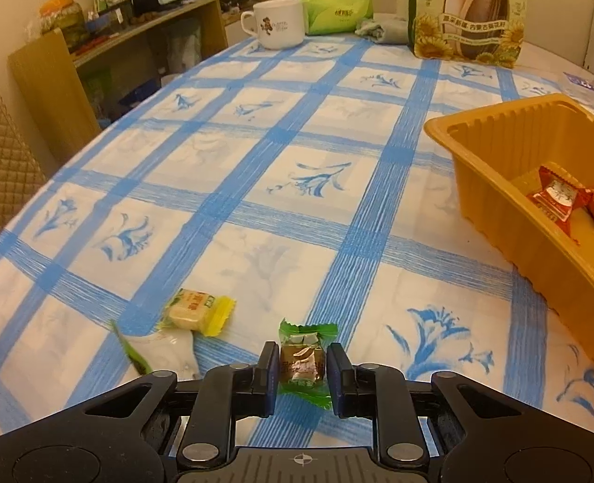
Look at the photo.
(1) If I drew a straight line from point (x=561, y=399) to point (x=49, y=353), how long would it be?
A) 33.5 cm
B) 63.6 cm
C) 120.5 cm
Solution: A)
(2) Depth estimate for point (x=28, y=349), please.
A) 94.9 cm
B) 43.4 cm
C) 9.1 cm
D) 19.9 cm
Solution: D)
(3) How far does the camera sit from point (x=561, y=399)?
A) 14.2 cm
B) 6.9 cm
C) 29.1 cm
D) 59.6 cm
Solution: A)
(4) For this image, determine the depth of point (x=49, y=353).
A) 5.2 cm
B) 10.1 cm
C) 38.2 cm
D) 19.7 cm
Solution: D)
